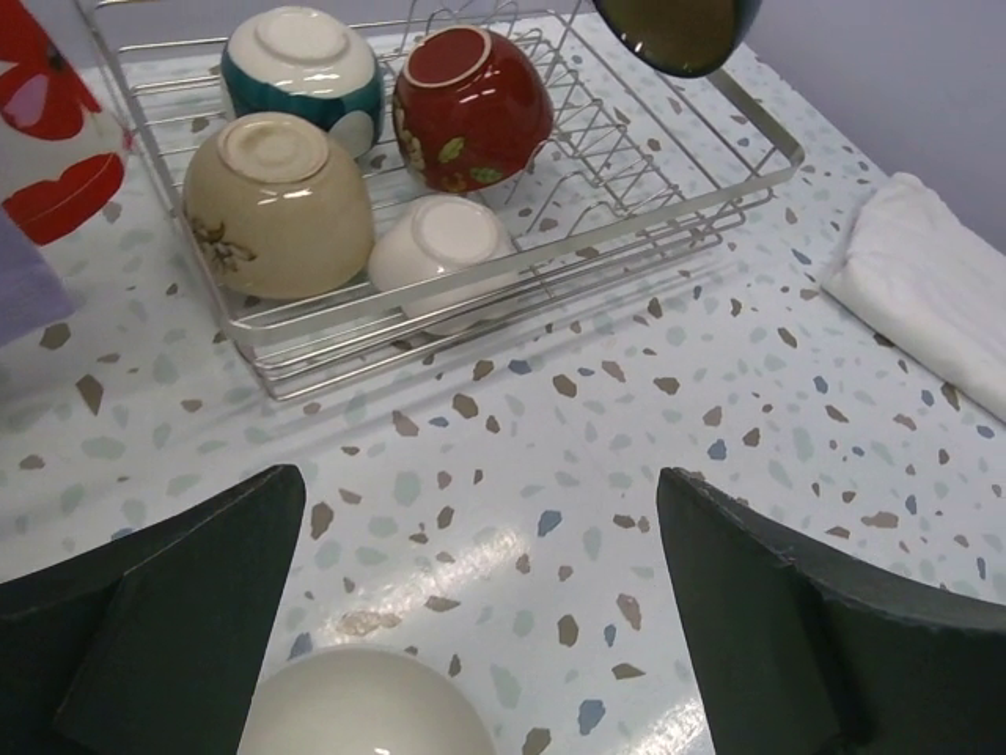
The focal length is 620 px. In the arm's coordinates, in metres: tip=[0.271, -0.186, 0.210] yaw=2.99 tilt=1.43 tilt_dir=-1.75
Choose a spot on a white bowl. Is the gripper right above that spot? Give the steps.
White bowl: at (348, 700)
Where the gripper would land: (412, 643)
Offset right in the picture ≈ -0.027 m
Offset up in the picture ≈ -0.029 m
Picture right, in the arm's axes = (cos(yaw), sin(yaw)) = (cos(2.99), sin(2.99)) = (-0.989, 0.151)
Picture up, in the arm's axes = (-sin(yaw), cos(yaw)) = (-0.151, -0.989)
Move = offset right * picture right + offset up * picture up = -0.027 * (-0.989, 0.151) + (-0.029) * (-0.151, -0.989) = (0.031, 0.025) m
Target = tip + move = (0.271, -0.186) + (0.031, 0.025) = (0.302, -0.161) m
Length of the move = sqrt(0.031^2 + 0.025^2) = 0.040 m
Lined up (within 0.02 m)? 0.040 >= 0.02, so no
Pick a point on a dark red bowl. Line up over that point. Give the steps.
Dark red bowl: at (469, 106)
Where the gripper would land: (412, 643)
Offset right in the picture ≈ 0.001 m
Offset up in the picture ≈ 0.292 m
Picture right, in the arm's axes = (cos(yaw), sin(yaw)) = (cos(2.99), sin(2.99)) = (-0.989, 0.151)
Picture up, in the arm's axes = (-sin(yaw), cos(yaw)) = (-0.151, -0.989)
Move = offset right * picture right + offset up * picture up = 0.001 * (-0.989, 0.151) + 0.292 * (-0.151, -0.989) = (-0.045, -0.289) m
Target = tip + move = (0.271, -0.186) + (-0.045, -0.289) = (0.226, -0.475) m
Length of the move = sqrt((-0.045)^2 + (-0.289)^2) = 0.292 m
Already lined up (within 0.02 m)? 0.292 >= 0.02, so no
